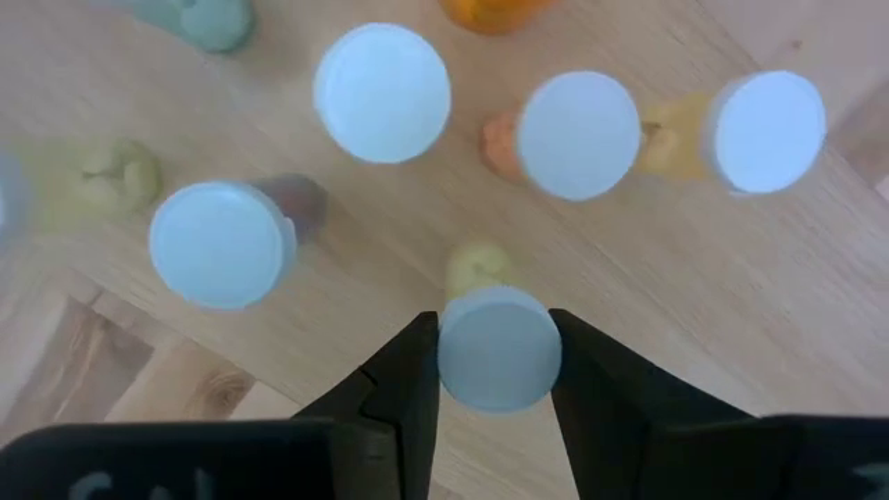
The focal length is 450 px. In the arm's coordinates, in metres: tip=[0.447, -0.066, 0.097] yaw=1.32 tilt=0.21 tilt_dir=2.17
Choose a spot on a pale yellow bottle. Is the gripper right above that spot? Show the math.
Pale yellow bottle: at (500, 349)
Where the gripper would land: (490, 333)
Gap right in the image ~ -0.002 m
Gap up in the image ~ 0.004 m
Image right, in the arm's axes = (cos(yaw), sin(yaw)) = (cos(1.32), sin(1.32)) = (0.248, 0.969)
Image up, in the arm's axes = (-sin(yaw), cos(yaw)) = (-0.969, 0.248)
Move = gap right * image right + gap up * image up = -0.002 * (0.248, 0.969) + 0.004 * (-0.969, 0.248) = (-0.004, -0.001) m
Target = tip + move = (0.447, -0.066) + (-0.004, -0.001) = (0.443, -0.067) m
Length of the move = sqrt((-0.004)**2 + (-0.001)**2) = 0.004 m
Lined up (within 0.02 m)? 0.004 < 0.02, so yes
